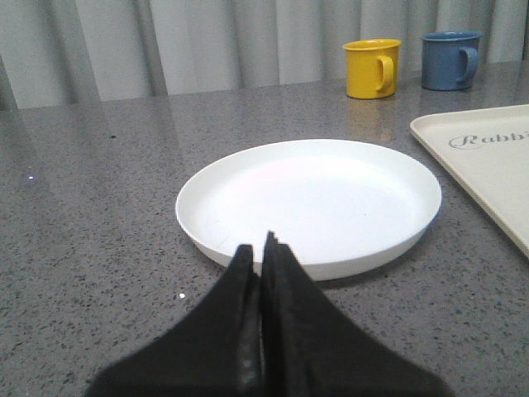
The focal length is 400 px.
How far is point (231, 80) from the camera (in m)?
0.69
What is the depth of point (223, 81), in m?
0.69
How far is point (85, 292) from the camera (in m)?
0.24
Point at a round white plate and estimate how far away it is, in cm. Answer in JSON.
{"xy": [311, 199], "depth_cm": 31.4}
